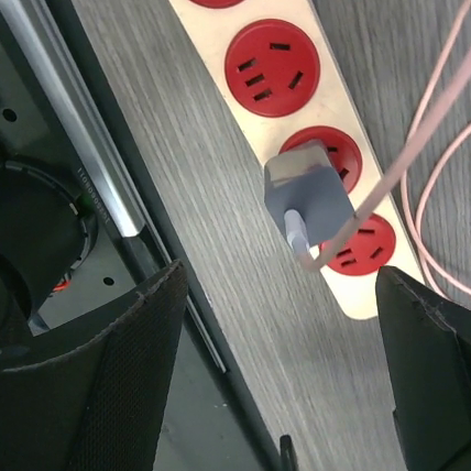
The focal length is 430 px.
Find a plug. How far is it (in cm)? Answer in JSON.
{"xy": [306, 189], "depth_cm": 15.1}
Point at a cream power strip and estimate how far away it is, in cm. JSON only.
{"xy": [244, 10], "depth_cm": 15.5}
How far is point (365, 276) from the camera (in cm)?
21.7
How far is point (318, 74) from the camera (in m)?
0.165
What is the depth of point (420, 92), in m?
0.198
